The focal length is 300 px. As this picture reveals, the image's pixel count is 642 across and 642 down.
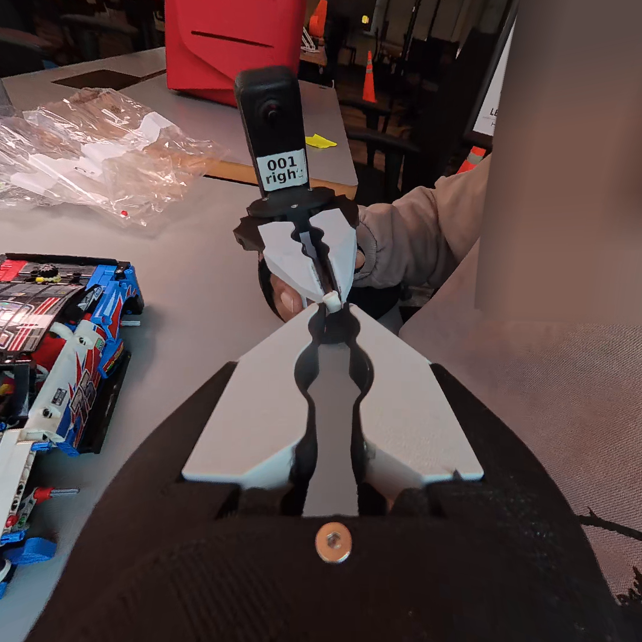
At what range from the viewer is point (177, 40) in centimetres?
78.5

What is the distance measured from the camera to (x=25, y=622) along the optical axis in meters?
0.167

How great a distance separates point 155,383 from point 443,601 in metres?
0.296

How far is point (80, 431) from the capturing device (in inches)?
9.08

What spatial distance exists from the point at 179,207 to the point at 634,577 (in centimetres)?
61.6

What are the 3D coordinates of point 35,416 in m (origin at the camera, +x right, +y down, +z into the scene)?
(-0.182, 0.063, 0.202)

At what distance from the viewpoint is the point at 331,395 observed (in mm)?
303

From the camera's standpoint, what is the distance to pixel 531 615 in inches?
1.54

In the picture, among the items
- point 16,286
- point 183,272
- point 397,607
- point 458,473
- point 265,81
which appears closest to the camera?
point 397,607

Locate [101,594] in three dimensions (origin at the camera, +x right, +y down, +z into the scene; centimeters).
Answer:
(-3.4, 4.3, 4.7)

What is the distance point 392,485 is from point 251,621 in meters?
0.037

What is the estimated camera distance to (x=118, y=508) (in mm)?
59

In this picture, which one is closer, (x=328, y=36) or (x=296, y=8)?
(x=296, y=8)

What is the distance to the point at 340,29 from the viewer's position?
13.393 feet

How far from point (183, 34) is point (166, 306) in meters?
0.764

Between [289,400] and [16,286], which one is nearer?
[289,400]

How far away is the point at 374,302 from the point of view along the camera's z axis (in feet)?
1.278
